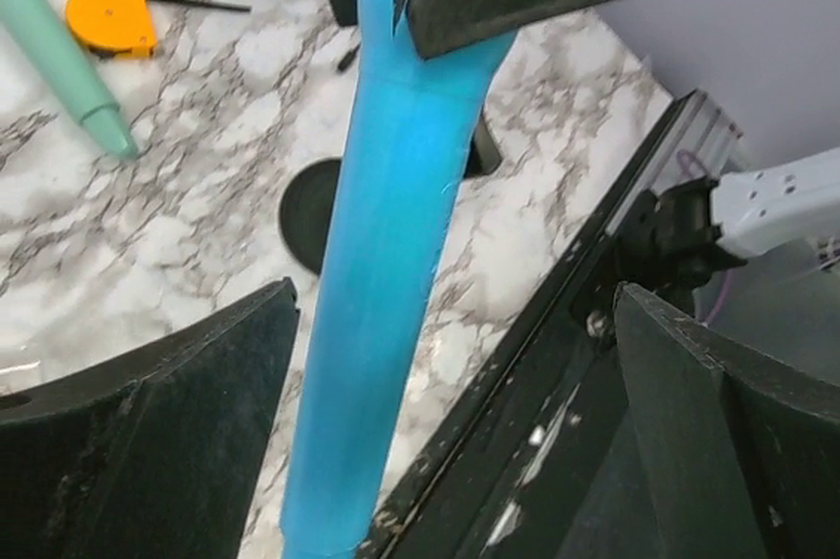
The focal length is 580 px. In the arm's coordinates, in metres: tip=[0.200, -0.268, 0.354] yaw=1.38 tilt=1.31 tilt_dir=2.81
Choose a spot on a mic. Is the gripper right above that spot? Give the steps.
Mic: pixel (418, 106)
Where the gripper would land: (413, 321)
Offset right in the image ~ -0.017 m
Offset up in the image ~ 0.045 m
Image right, in the arm's axes = (cos(yaw), sin(yaw)) = (cos(1.38), sin(1.38)) = (0.190, 0.982)
Image up, in the arm's axes = (-sin(yaw), cos(yaw)) = (-0.982, 0.190)
Move = offset right * image right + offset up * image up = -0.017 * (0.190, 0.982) + 0.045 * (-0.982, 0.190) = (-0.047, -0.008) m
Target = tip + move = (0.200, -0.268) + (-0.047, -0.008) = (0.153, -0.276) m
Distance to move = sqrt((-0.047)**2 + (-0.008)**2) = 0.048 m
Lined up (within 0.02 m)? 0.048 >= 0.02, so no
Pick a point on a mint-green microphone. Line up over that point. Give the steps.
Mint-green microphone: pixel (27, 15)
Where the gripper would land: (413, 321)
Offset right in the image ~ -0.198 m
Offset up in the image ~ 0.252 m
Image right, in the arm's axes = (cos(yaw), sin(yaw)) = (cos(1.38), sin(1.38)) = (0.190, 0.982)
Image up, in the arm's axes = (-sin(yaw), cos(yaw)) = (-0.982, 0.190)
Move = offset right * image right + offset up * image up = -0.198 * (0.190, 0.982) + 0.252 * (-0.982, 0.190) = (-0.285, -0.147) m
Target = tip + move = (0.200, -0.268) + (-0.285, -0.147) = (-0.085, -0.415) m
Distance to move = sqrt((-0.285)**2 + (-0.147)**2) = 0.321 m
Lined up before moving (within 0.02 m)? 0.321 >= 0.02, so no
